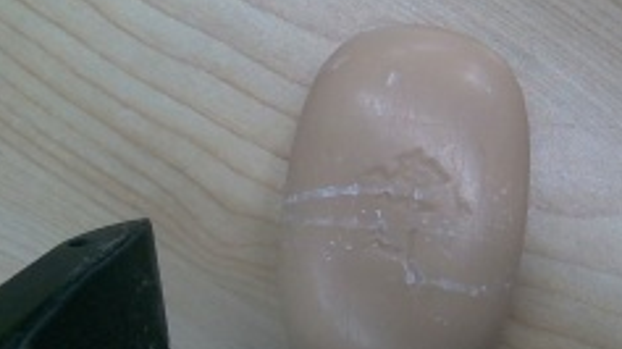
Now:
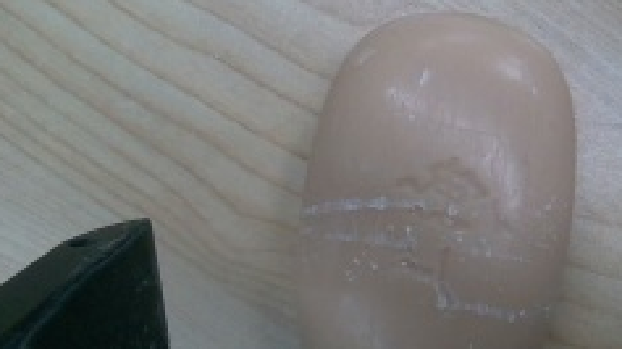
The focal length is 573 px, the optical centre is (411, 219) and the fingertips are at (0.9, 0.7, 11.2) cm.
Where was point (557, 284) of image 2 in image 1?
[515, 264]
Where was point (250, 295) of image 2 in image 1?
[238, 286]
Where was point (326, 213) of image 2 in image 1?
[305, 201]
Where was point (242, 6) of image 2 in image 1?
[230, 25]
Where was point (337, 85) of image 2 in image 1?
[314, 91]
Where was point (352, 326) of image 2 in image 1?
[330, 303]
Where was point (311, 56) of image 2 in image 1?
[292, 67]
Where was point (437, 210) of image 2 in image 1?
[404, 195]
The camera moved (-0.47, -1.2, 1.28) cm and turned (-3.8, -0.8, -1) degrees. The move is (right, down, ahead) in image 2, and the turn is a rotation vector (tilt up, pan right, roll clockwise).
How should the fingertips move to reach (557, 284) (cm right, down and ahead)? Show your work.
In image 1: (515, 264)
Lens distortion: small
Corrected for the turn = (515, 264) rotated by (3.8, 0.8, 1) degrees = (522, 228)
Disparity in y = 228 - 284 = -56 px
Pixels from centre = 228 - 219 = 9 px
Depth = (focal length * move down - pixels from centre * move ahead) / disparity = (573 * (-1.2) - 9 * 1.28) / (-56) = (-687.6 - 11.52) / (-56) = -699.12 / (-56) = 12.5 cm
Right of the camera = (x - centre x) * depth / focal length = (557 - 411) * 12.5 / 573 = 3.2 cm
Down from the camera = (y - centre y) * depth / focal length = (284 - 219) * 12.5 / 573 = 1.4 cm
From the fingertips = (right, down, depth) - fingertips = (3.2, 1.4, 12.5) - (0.9, 0.7, 11.2) = (2.3, 0.7, 1.3) cm
Would closing now pinch that exact spot? maybe
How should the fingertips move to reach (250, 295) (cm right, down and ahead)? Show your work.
In image 1: (238, 286)
Lens distortion: small
Corrected for the turn = (238, 286) rotated by (3.8, 0.8, 1) degrees = (247, 245)
Disparity in y = 245 - 295 = -50 px
Pixels from centre = 245 - 219 = 26 px
Depth = (focal length * move down - pixels from centre * move ahead) / disparity = (573 * (-1.2) - 26 * 1.28) / (-50) = (-687.6 - 33.28) / (-50) = -720.88 / (-50) = 14.4 cm
Right of the camera = (x - centre x) * depth / focal length = (250 - 411) * 14.4 / 573 = -4.0 cm
Down from the camera = (y - centre y) * depth / focal length = (295 - 219) * 14.4 / 573 = 1.9 cm
From the fingertips = (right, down, depth) - fingertips = (-4.0, 1.9, 14.4) - (0.9, 0.7, 11.2) = (-4.9, 1.2, 3.2) cm
Would closing now pinch that exact spot? no
